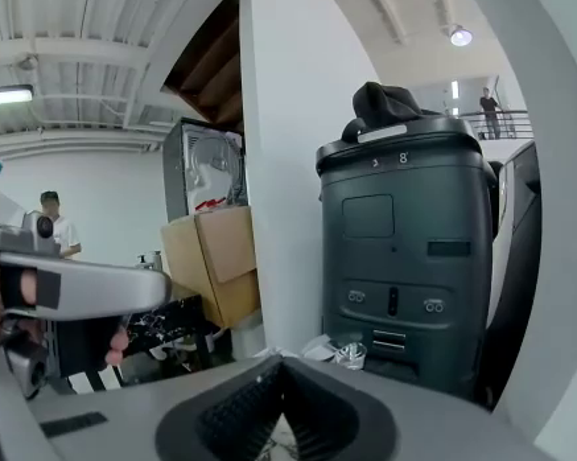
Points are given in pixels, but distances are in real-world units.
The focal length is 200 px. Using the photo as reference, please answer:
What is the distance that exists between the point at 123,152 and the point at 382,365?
3.674 metres

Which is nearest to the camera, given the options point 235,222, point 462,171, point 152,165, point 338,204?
point 462,171

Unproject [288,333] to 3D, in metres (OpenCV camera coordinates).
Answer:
(0.000, 0.442, 0.783)

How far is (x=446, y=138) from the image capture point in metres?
0.414

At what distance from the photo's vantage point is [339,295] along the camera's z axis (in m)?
0.632

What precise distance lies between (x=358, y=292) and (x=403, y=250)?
0.627 ft

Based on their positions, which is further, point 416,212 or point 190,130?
point 190,130

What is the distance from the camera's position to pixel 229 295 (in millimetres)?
728

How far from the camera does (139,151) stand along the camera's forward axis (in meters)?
2.552

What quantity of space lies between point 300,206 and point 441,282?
0.606 meters

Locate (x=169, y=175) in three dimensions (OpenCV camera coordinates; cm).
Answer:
(-98.0, -48.4, 151.8)

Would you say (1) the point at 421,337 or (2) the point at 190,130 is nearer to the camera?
(1) the point at 421,337

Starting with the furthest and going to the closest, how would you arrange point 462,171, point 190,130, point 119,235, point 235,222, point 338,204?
point 119,235
point 190,130
point 235,222
point 338,204
point 462,171

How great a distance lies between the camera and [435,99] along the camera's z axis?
147.50 inches

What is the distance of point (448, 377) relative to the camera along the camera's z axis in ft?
1.317

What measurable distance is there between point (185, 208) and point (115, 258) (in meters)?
1.932

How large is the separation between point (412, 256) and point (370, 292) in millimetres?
165

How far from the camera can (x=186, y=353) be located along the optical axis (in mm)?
1044

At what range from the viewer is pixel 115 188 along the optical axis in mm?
2301

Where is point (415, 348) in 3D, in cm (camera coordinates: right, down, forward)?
(37.9, 33.5, 46.4)

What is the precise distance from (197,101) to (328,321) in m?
2.480

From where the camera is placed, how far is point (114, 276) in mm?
86

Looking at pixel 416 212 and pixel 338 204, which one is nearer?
pixel 416 212
